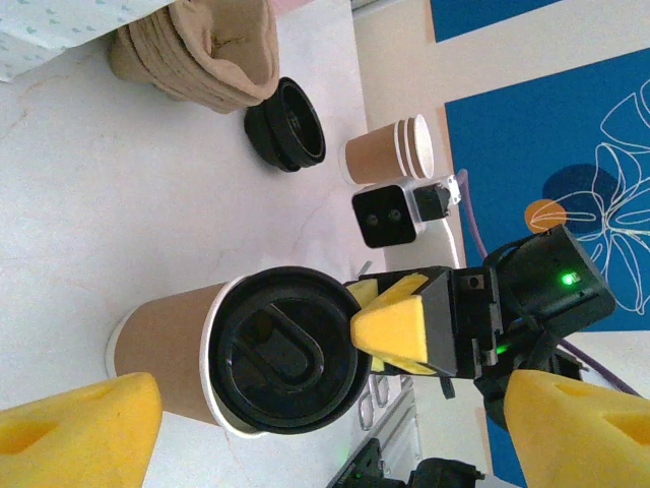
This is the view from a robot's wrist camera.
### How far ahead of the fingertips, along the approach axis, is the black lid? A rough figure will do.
0.08 m

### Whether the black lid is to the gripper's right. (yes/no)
no

